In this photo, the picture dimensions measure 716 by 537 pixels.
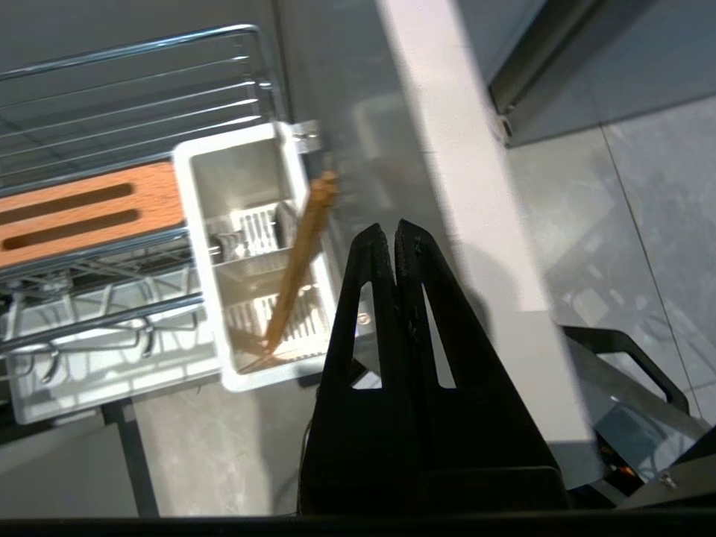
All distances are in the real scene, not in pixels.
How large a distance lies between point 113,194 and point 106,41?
0.729 feet

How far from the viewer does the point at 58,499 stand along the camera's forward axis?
55.2 centimetres

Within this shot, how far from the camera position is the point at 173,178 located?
0.312m

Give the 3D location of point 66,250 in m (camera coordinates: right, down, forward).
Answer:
(-0.188, -0.011, 0.301)

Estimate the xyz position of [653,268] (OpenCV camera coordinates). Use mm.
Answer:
(598, 1, 998)

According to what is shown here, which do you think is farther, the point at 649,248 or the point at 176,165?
the point at 649,248

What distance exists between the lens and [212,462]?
2.732 ft

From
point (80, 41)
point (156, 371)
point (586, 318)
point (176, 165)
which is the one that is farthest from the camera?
point (586, 318)

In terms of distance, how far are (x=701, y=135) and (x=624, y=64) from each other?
1.393 feet

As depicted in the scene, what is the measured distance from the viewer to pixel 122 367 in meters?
0.657

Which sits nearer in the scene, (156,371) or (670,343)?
(156,371)

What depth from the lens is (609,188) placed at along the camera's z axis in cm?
98.2

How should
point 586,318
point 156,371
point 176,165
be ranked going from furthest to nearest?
point 586,318
point 156,371
point 176,165

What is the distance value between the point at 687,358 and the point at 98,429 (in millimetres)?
1113

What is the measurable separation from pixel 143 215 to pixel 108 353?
0.435 meters

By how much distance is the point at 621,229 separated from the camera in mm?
985

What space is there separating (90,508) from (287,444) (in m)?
0.333

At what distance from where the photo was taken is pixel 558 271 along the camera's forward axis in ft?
3.138

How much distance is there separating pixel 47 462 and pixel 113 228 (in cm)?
42.1

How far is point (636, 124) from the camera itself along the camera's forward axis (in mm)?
993

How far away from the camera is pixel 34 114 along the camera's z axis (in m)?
0.495

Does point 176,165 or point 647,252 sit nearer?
point 176,165

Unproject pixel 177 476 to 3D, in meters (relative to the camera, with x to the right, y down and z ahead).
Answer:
(-0.316, 0.361, 0.820)
